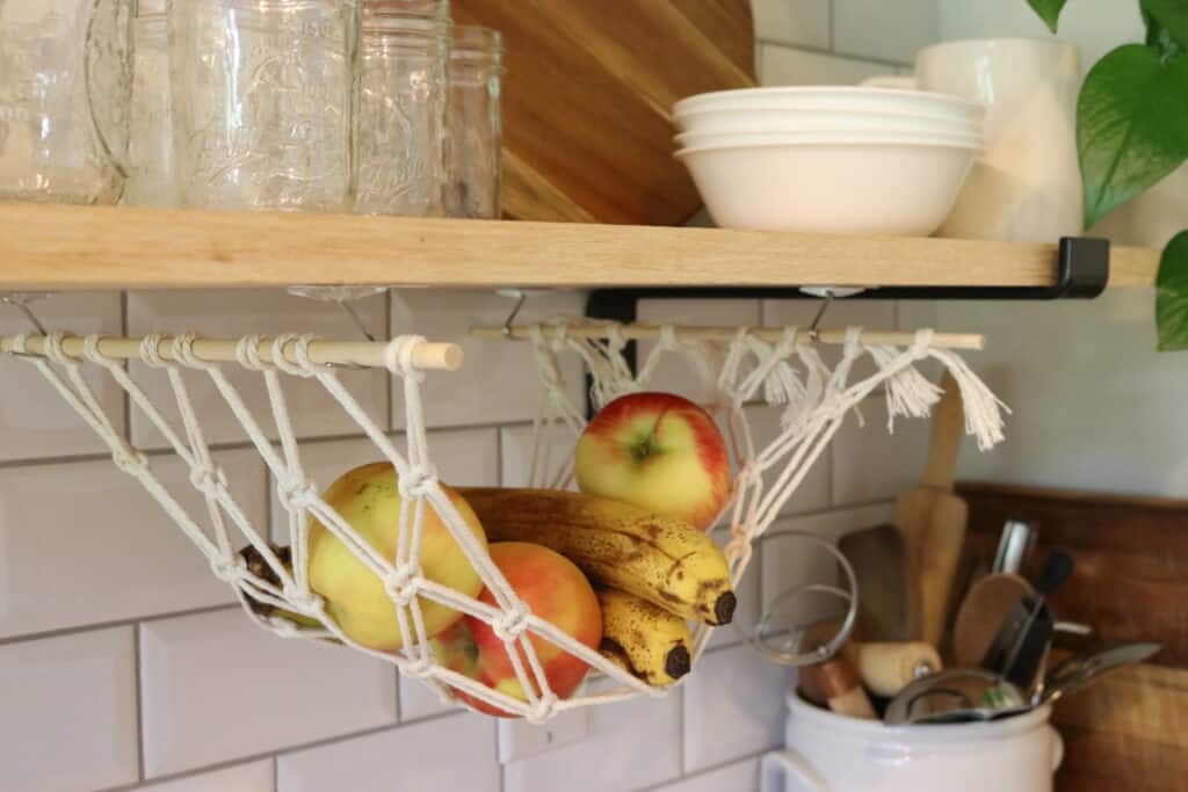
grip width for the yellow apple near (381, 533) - 7.8 cm.
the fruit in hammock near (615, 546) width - 4.0 cm.
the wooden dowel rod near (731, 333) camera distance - 108.4 cm.
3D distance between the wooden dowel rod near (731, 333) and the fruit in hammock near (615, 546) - 17.3 cm.
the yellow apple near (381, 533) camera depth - 87.9 cm.
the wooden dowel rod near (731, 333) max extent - 27.2 cm.
